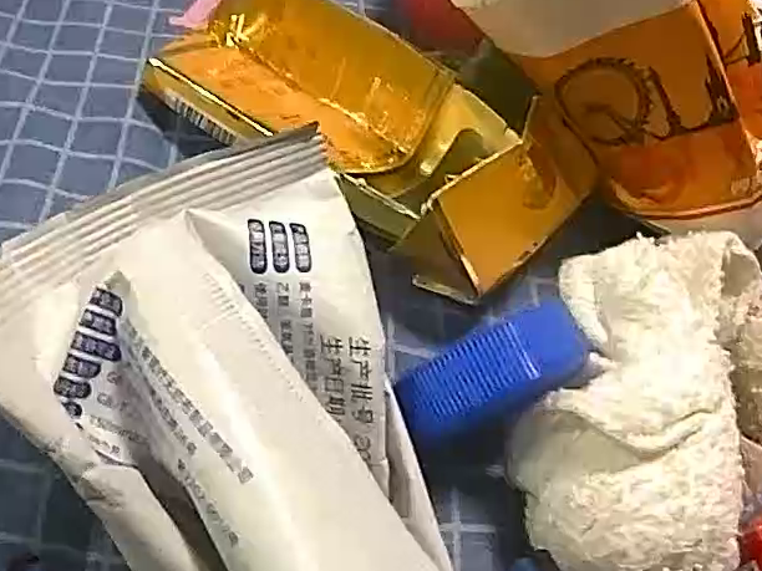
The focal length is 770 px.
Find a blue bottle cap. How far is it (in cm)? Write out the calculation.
Position in the image: (488, 376)
Edges: (406, 424), (577, 323)
Apparent span = √((577 − 406)² + (424 − 323)²) = 199 px
Real span ≈ 3.4 cm
Distance = focal length × real span / apparent span = 770 × 3.4 / 199 = 13.2 cm
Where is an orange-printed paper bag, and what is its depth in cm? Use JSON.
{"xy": [644, 77], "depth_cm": 14.2}
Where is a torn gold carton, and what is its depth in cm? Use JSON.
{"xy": [357, 115], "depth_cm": 17.4}
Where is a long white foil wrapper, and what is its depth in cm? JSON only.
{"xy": [270, 500], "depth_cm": 9.2}
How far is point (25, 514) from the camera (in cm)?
12.6
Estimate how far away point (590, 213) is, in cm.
18.8
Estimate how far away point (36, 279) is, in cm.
10.2
